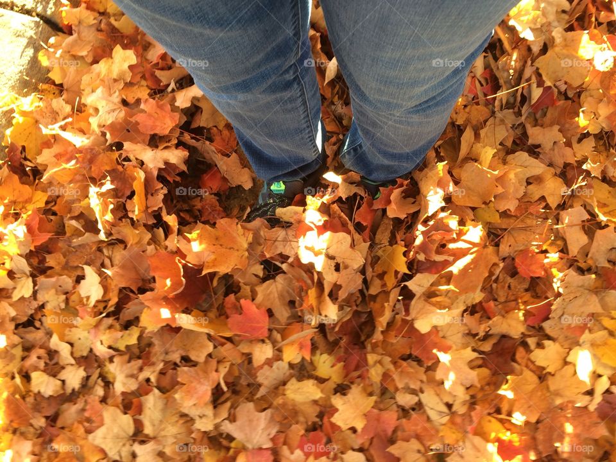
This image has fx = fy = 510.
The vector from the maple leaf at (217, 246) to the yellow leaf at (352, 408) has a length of 0.315 metres.
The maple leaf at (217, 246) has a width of 0.104 metres.
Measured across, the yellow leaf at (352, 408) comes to 0.064 metres.
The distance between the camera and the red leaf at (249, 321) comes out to 0.762 metres.
